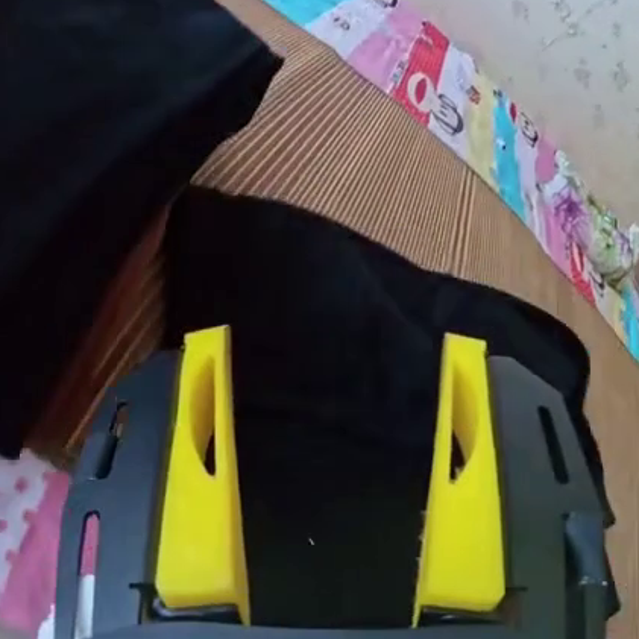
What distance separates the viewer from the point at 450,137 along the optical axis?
86.6cm

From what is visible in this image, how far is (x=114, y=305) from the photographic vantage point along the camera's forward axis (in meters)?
0.325

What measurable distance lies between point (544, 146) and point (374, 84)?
0.838 meters

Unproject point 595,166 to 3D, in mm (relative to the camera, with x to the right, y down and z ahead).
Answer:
(1011, -581, 1331)

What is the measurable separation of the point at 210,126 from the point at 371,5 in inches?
41.87

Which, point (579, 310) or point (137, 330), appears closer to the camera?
point (137, 330)

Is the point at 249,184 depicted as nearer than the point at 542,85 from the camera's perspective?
Yes

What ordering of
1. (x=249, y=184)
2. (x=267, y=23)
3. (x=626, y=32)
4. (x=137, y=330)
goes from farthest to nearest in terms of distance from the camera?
(x=626, y=32) > (x=267, y=23) > (x=249, y=184) > (x=137, y=330)

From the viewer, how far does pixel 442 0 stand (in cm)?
113.0

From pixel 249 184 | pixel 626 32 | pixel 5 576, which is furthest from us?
pixel 626 32

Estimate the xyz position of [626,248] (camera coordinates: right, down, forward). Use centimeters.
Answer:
(91.2, -22.5, 107.5)

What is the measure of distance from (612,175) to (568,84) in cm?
39.3

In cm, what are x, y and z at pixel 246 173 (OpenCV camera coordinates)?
(-8.6, -17.1, 48.5)

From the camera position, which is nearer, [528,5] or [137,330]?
[137,330]

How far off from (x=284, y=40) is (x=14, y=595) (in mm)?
837

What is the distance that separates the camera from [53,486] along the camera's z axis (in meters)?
0.249

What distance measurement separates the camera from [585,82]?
1.141 meters

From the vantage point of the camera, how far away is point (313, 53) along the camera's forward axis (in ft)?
2.323

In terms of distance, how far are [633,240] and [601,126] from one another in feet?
1.539

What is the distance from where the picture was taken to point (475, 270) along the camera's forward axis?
0.673m

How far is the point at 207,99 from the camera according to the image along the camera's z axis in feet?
0.903

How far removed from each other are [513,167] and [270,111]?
0.765 m

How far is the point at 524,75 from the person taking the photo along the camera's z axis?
1210 millimetres
